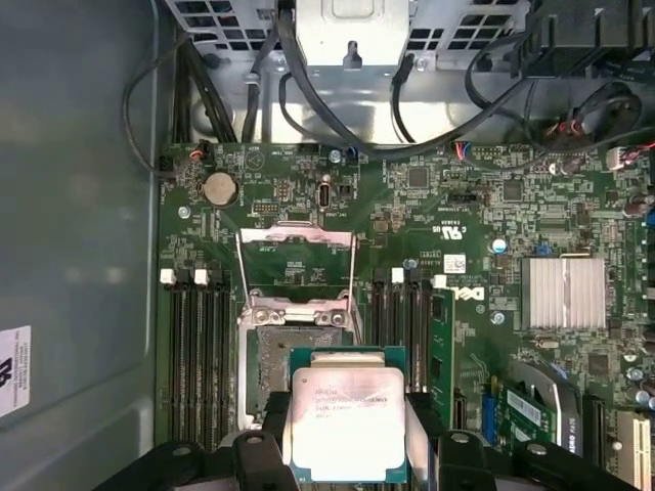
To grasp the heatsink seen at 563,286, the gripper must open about 2 in.
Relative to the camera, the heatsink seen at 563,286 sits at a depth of 9 in.
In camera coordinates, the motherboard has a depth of 10 in.
